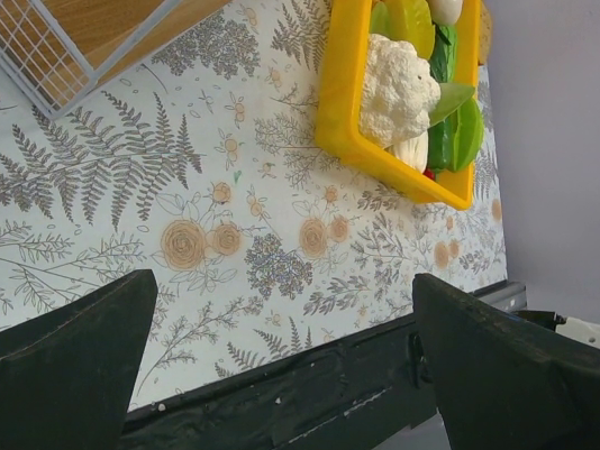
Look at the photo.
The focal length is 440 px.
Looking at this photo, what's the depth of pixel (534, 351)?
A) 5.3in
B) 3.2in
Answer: B)
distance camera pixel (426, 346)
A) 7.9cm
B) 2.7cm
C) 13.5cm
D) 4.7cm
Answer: C)
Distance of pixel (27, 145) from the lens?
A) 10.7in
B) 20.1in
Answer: A)
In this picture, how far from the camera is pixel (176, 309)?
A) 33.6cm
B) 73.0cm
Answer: A)
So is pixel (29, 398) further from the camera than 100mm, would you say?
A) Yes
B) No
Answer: B)
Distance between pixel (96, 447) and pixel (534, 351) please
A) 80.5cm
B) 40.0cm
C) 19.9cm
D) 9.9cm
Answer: D)
